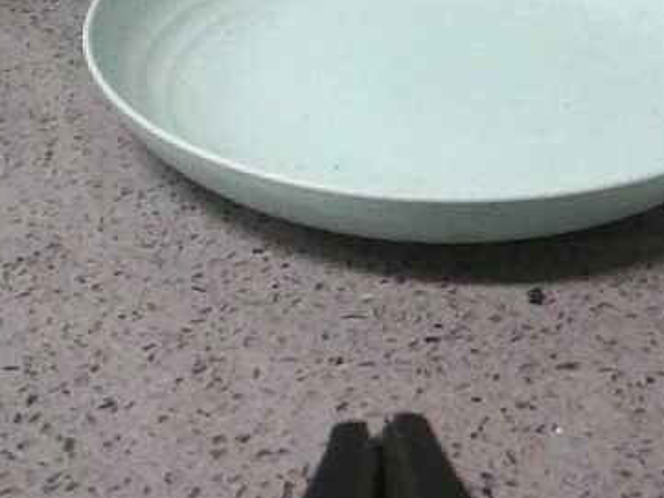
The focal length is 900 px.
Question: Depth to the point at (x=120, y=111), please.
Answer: 21.7 centimetres.

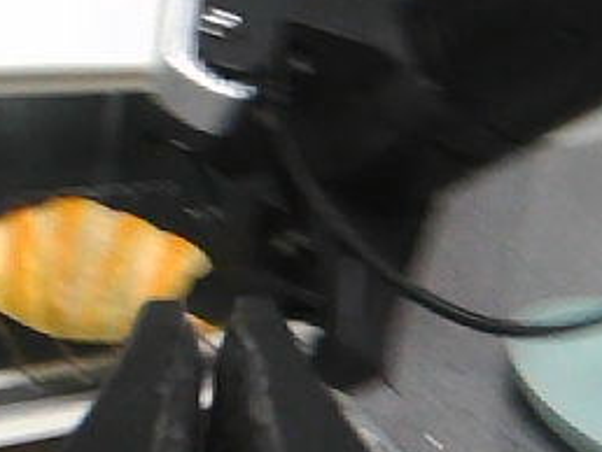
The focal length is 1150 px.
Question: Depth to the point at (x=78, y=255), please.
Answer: 51.3 centimetres.

